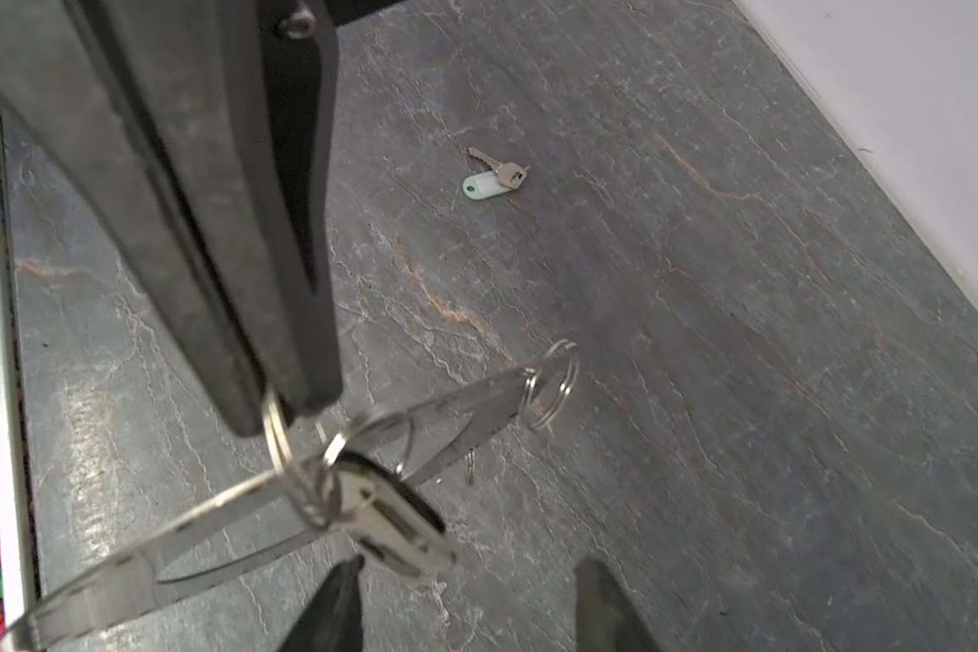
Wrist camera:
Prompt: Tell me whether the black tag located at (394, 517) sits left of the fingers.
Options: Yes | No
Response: Yes

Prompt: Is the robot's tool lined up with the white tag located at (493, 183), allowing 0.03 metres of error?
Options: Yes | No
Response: No

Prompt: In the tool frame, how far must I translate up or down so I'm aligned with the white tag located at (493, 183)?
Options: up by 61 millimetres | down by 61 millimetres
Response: down by 61 millimetres

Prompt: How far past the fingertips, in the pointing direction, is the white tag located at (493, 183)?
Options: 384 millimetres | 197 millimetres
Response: 384 millimetres

